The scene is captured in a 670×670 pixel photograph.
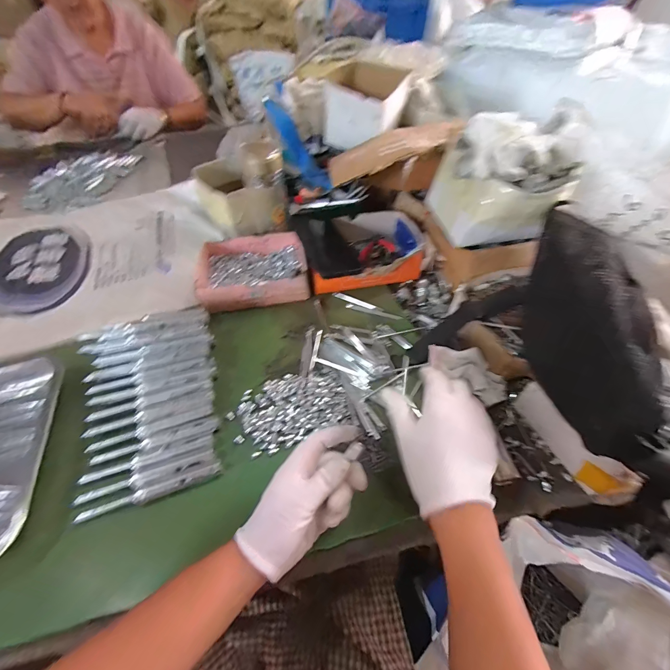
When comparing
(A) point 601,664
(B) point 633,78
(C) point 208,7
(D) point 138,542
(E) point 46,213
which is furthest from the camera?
(C) point 208,7

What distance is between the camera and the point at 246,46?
2.016m

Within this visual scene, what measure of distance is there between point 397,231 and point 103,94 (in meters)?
0.989

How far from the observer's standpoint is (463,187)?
0.399m

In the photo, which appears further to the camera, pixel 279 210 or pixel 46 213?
pixel 46 213

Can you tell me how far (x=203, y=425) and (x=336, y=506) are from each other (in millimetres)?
195

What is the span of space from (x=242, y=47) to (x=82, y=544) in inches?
106.41

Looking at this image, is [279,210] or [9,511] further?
[279,210]

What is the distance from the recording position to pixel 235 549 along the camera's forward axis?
0.274 meters

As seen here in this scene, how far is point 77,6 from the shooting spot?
75.1cm

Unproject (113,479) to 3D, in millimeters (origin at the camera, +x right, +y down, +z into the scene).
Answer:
(-249, 163, 352)

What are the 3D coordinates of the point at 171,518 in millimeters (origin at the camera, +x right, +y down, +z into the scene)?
(-175, 197, 336)

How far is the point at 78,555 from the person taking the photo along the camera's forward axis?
30.9cm

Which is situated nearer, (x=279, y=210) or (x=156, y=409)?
(x=156, y=409)

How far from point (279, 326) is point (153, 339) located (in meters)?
0.175

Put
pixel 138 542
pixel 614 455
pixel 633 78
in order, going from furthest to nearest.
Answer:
1. pixel 633 78
2. pixel 138 542
3. pixel 614 455

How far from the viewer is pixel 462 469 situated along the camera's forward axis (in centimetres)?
26.2

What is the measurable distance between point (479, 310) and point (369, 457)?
23.8 centimetres

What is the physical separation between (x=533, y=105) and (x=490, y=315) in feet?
2.989

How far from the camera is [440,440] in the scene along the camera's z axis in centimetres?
27.4

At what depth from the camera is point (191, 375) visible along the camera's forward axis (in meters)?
0.412

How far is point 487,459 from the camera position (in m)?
0.275

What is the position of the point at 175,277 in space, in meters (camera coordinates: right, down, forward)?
(-0.300, -0.108, 0.590)
